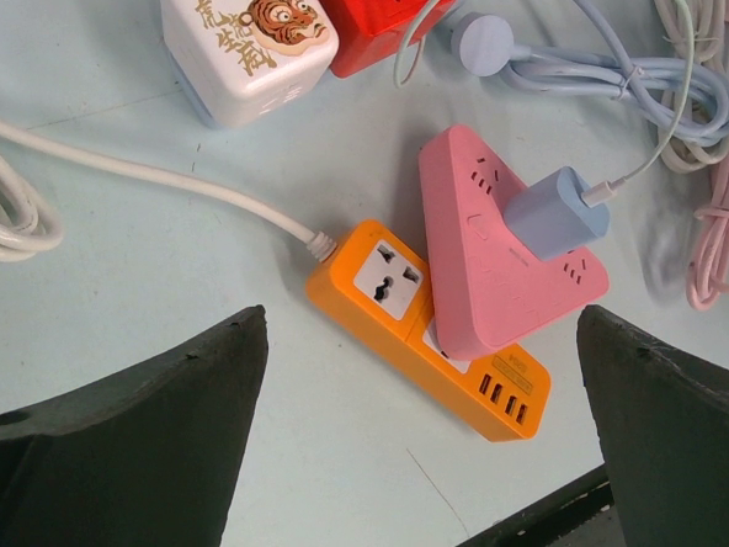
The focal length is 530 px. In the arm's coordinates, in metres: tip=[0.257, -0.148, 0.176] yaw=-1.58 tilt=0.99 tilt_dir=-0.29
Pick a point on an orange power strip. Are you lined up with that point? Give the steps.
Orange power strip: pixel (371, 282)
Going straight down, the gripper lands at: (320, 303)
Gap right in the image: about 0.024 m
Gap up in the image: about 0.011 m
Image right, in the arm's axes = (cos(yaw), sin(yaw)) = (cos(-1.58), sin(-1.58)) = (-0.009, -1.000)
Image up, in the arm's axes = (-sin(yaw), cos(yaw)) = (1.000, -0.009)
Move = gap right * image right + gap up * image up = 0.024 * (-0.009, -1.000) + 0.011 * (1.000, -0.009) = (0.011, -0.024) m
Target = tip + move = (0.257, -0.148) + (0.011, -0.024) = (0.268, -0.172) m
Distance to move = sqrt(0.011^2 + (-0.024)^2) = 0.026 m
Lined up (within 0.02 m)? 0.026 >= 0.02, so no
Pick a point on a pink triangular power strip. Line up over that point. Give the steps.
Pink triangular power strip: pixel (505, 293)
Going straight down, the gripper lands at: (320, 303)
Gap right in the image: about 0.096 m
Gap up in the image: about 0.005 m
Image right, in the arm's axes = (cos(yaw), sin(yaw)) = (cos(-1.58), sin(-1.58)) = (-0.009, -1.000)
Image up, in the arm's axes = (-sin(yaw), cos(yaw)) = (1.000, -0.009)
Move = gap right * image right + gap up * image up = 0.096 * (-0.009, -1.000) + 0.005 * (1.000, -0.009) = (0.004, -0.096) m
Target = tip + move = (0.257, -0.148) + (0.004, -0.096) = (0.261, -0.244) m
Distance to move = sqrt(0.004^2 + (-0.096)^2) = 0.096 m
Already lined up (within 0.02 m)? 0.096 >= 0.02, so no
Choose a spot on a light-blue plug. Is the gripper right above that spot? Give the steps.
Light-blue plug: pixel (548, 217)
Going straight down, the gripper lands at: (320, 303)
Gap right in the image: about 0.117 m
Gap up in the image: about 0.047 m
Image right, in the arm's axes = (cos(yaw), sin(yaw)) = (cos(-1.58), sin(-1.58)) = (-0.009, -1.000)
Image up, in the arm's axes = (-sin(yaw), cos(yaw)) = (1.000, -0.009)
Move = gap right * image right + gap up * image up = 0.117 * (-0.009, -1.000) + 0.047 * (1.000, -0.009) = (0.046, -0.117) m
Target = tip + move = (0.257, -0.148) + (0.046, -0.117) = (0.303, -0.265) m
Distance to move = sqrt(0.046^2 + (-0.117)^2) = 0.126 m
Lined up (within 0.02 m)? 0.126 >= 0.02, so no
